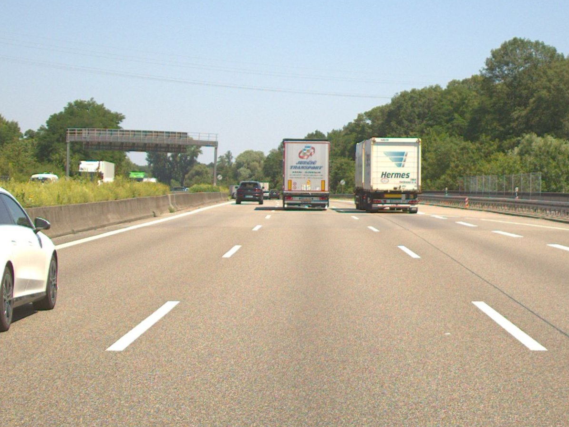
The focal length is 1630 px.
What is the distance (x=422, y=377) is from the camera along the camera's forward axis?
42.0 ft

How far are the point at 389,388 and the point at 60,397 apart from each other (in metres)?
2.40

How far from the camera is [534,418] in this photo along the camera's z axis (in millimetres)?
10656

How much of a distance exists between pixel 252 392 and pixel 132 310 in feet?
24.7

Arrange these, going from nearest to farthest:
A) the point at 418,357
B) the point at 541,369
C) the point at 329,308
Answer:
the point at 541,369 < the point at 418,357 < the point at 329,308

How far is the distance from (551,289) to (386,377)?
10.9 metres

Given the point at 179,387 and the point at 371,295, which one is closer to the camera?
the point at 179,387

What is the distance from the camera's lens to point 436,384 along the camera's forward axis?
40.4 feet

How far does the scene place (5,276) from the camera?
51.0ft

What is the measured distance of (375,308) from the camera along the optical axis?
64.4ft

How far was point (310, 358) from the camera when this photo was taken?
14098 millimetres

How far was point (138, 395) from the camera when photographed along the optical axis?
11.6 m

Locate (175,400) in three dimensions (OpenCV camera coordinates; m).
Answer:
(-0.76, 1.30, 11.42)

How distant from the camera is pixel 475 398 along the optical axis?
37.9 ft

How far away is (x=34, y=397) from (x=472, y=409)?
3041mm

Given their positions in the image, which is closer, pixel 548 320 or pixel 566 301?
pixel 548 320

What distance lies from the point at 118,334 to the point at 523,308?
5.81 meters

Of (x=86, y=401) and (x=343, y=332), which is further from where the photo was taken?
(x=343, y=332)

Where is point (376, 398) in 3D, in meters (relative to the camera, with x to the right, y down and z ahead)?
(0.64, 1.29, 11.51)

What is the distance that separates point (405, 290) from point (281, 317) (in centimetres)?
477

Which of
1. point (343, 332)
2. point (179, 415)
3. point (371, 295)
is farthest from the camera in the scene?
point (371, 295)

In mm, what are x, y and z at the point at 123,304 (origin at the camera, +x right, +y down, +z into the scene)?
(-1973, 1103, 20171)

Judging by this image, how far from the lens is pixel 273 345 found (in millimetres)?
15148
